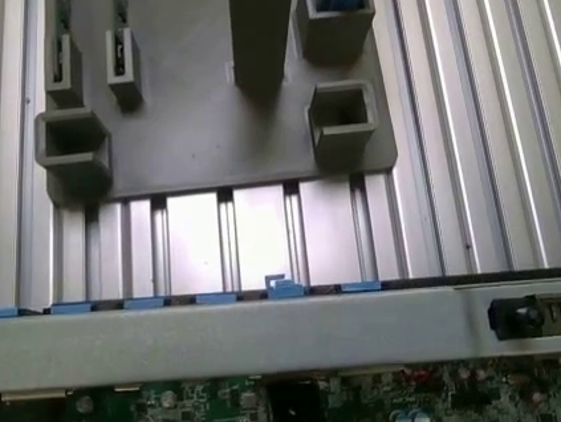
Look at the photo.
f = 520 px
Depth estimate for the motherboard seen at 467,409, please. Report lengths in inches. No need to be exact. Don't use digits.
Answer:
Ten inches
Depth estimate for the case wall seen at 228,339, please. Report lengths in inches. No need to be exact. Don't use digits.
Answer:
Five inches
Depth estimate for the spot at 397,198, please. Report lengths in inches. No need to be exact. Don't use digits.
Answer:
Twelve inches
Depth estimate for the spot at 77,159, please. Report lengths in inches. No need to be exact. Don't use digits.
Answer:
Ten inches
Depth estimate for the spot at 429,49, please. Report lengths in inches. No need to be exact. Don't use digits.
Answer:
Thirteen inches
Depth estimate for the spot at 429,170, please. Report lengths in inches. No need to be exact. Don't use digits.
Answer:
Twelve inches
What is the depth value of the spot at 450,212 (inches)? No need to be exact. Don't use digits.
Answer:
Twelve inches
